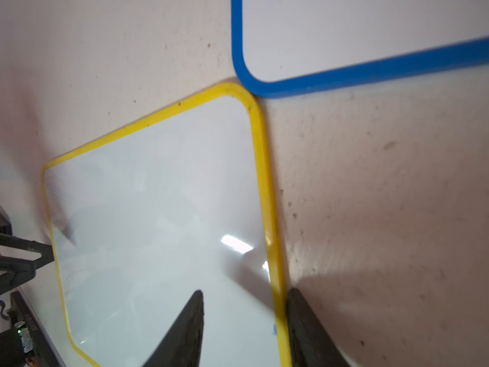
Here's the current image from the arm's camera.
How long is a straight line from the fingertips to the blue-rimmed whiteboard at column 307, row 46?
10.5 centimeters
